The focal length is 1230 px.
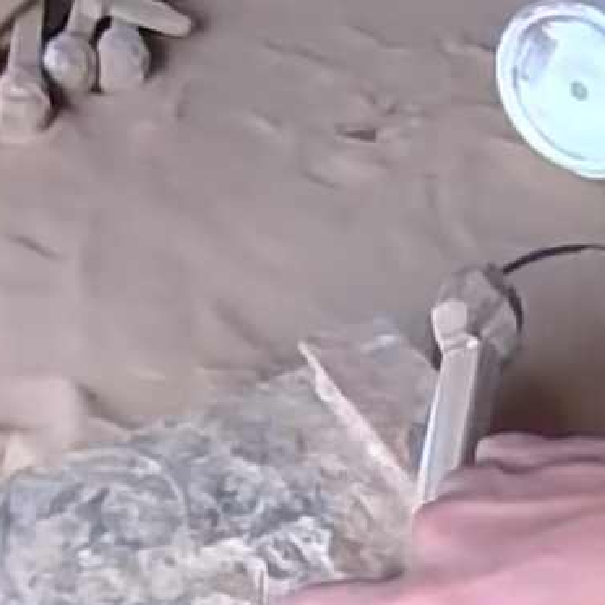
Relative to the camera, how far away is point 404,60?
1.250 m

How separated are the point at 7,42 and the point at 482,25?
0.484 meters

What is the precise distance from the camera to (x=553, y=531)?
0.377m

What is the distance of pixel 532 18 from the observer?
3.584 ft

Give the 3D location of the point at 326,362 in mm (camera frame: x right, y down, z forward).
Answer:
(14, 34, 705)

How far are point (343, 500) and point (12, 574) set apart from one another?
6.65 inches

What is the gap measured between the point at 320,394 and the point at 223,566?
0.421 ft

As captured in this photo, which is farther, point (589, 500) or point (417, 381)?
point (417, 381)

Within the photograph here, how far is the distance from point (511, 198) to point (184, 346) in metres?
0.354

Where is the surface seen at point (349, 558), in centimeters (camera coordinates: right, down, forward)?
(2.4, 12.9, 61.5)

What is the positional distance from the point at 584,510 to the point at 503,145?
825 mm

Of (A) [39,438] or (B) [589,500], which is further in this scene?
(A) [39,438]

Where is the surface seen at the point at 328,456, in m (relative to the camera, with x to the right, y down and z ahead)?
(0.014, 0.084, 0.668)

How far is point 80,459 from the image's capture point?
657 millimetres

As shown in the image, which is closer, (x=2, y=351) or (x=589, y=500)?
(x=589, y=500)

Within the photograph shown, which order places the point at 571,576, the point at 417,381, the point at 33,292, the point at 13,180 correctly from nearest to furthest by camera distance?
1. the point at 571,576
2. the point at 417,381
3. the point at 33,292
4. the point at 13,180

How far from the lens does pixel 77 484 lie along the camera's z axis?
0.643m

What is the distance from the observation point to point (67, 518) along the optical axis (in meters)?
0.628

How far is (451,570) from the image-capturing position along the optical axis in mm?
378

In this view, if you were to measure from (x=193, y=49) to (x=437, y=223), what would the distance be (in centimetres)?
32.9

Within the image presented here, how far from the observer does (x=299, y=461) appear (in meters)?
0.665

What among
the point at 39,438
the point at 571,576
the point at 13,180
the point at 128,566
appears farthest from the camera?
the point at 13,180

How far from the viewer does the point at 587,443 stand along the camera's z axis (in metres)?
0.405
